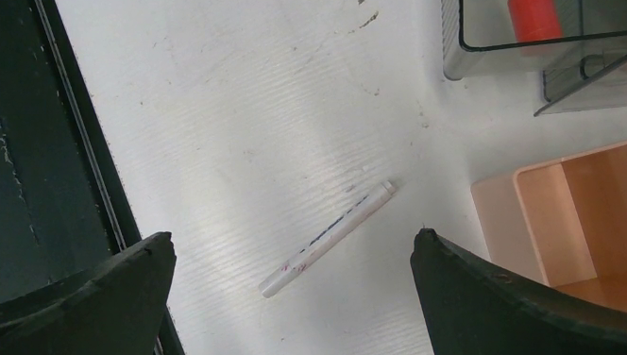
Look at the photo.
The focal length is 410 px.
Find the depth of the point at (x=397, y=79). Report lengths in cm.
30.5 centimetres
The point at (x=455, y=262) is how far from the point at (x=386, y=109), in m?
0.206 metres
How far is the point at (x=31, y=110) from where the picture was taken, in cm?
34.7 centimetres
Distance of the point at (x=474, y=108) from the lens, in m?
0.296 metres
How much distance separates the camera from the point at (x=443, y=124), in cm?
29.8 centimetres
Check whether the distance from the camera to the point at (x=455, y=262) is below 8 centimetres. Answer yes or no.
no
